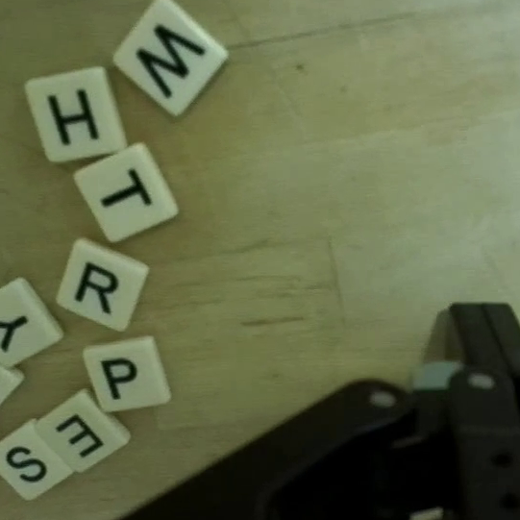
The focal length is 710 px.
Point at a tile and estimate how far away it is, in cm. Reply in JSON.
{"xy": [171, 58], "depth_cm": 15.4}
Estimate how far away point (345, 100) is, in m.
0.159
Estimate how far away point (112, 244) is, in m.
0.175
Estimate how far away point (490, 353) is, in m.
0.141
